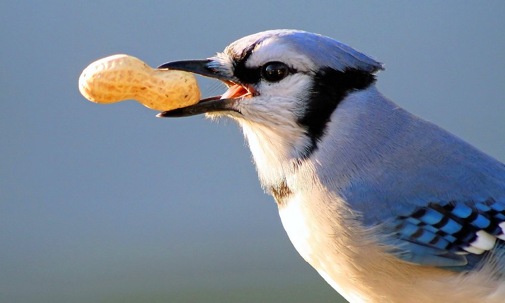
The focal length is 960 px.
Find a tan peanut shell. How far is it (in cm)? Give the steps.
Position in the image: (137, 84)
Edge pixels: (80, 77), (199, 92)
Size in pixels = √((199 - 80)² + (92 - 77)²) = 120 px
Real size ≈ 3.9 cm
Depth = focal length × real size / size in pixels = 960 × 3.9 / 120 = 31.2 cm
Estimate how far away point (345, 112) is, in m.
0.312
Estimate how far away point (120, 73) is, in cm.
30.8
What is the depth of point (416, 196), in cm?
30.8
